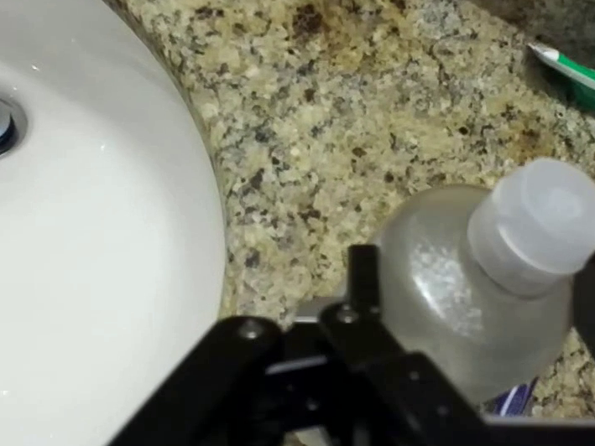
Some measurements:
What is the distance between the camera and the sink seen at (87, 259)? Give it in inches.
approximately 16.3 in
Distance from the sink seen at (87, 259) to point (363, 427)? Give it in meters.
approximately 0.343 m
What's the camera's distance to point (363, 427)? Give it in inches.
approximately 4.0 in
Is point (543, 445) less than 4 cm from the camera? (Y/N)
N
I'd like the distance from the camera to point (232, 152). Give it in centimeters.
approximately 31.3 cm
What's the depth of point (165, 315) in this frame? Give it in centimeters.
approximately 38.7 cm
